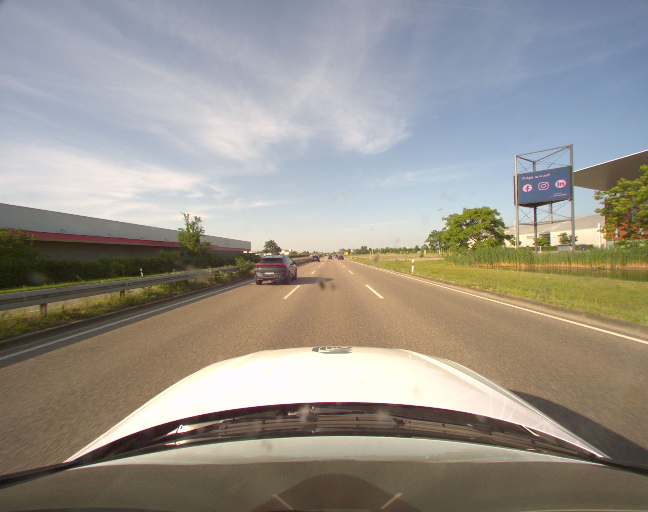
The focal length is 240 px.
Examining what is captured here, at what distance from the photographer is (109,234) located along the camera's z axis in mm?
42370

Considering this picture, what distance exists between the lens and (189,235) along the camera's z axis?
50360 mm

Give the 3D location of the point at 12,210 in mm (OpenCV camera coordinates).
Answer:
(-38571, -5340, 29630)

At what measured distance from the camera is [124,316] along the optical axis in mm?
6492

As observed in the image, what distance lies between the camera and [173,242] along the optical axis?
5302 centimetres

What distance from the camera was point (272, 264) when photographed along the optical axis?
11706 millimetres

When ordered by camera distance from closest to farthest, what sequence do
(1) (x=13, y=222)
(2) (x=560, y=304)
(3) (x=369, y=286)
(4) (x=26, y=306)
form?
(4) (x=26, y=306) < (2) (x=560, y=304) < (3) (x=369, y=286) < (1) (x=13, y=222)

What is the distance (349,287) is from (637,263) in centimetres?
3043

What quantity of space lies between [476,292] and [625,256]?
85.6ft

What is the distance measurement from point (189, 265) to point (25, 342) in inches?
1933

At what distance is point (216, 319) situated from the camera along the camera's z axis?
598cm

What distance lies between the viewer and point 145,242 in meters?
45.2

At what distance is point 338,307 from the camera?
718cm

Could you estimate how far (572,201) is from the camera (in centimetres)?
3179

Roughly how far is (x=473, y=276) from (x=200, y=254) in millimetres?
51364

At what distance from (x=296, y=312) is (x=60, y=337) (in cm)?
477

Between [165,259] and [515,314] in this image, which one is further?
[165,259]

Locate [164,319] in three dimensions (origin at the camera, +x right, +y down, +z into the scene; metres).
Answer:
(-4.08, 1.60, 6.04)

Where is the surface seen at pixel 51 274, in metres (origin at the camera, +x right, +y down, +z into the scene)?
(-28.58, 2.07, 25.04)

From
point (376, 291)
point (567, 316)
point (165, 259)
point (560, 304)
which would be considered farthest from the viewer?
point (165, 259)

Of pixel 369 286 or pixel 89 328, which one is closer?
pixel 89 328

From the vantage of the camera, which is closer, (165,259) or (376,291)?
(376,291)

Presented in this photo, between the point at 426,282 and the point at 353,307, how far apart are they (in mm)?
7733
